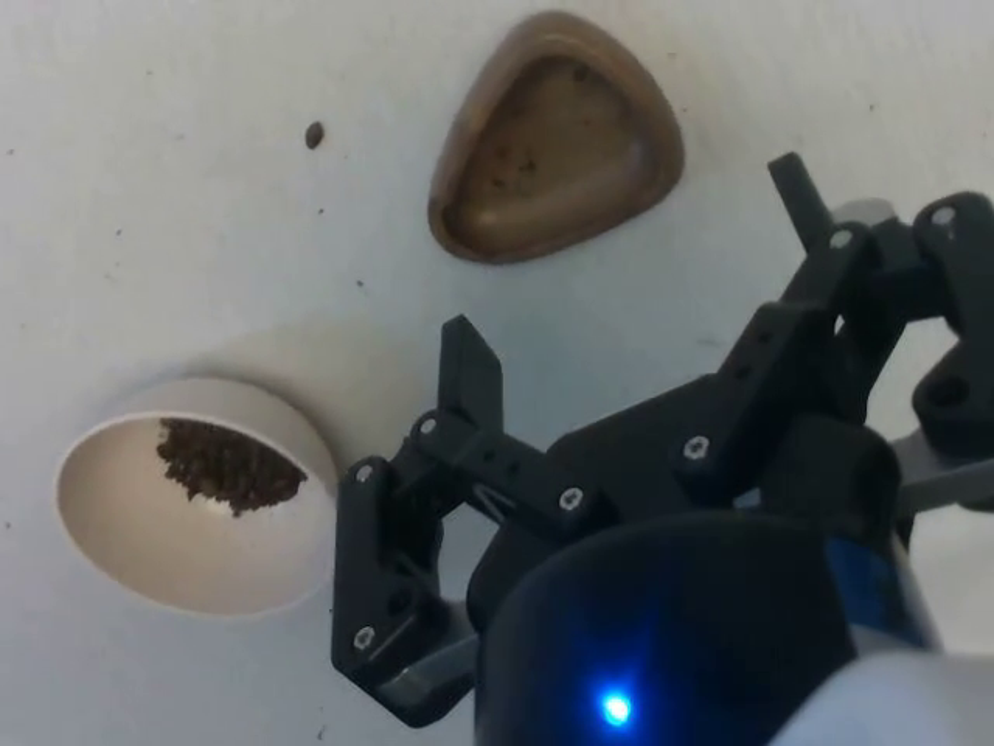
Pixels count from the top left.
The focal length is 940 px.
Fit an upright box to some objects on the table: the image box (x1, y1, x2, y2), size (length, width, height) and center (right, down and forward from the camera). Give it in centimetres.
1. brown triangular bowl: [429, 12, 683, 263]; [9.2, 7.4, 2.8]; [1.6, -7.5, 33.1] cm
2. white bowl: [57, 378, 337, 615]; [11.4, 11.0, 5.6]; [-12.2, 4.5, 41.2] cm

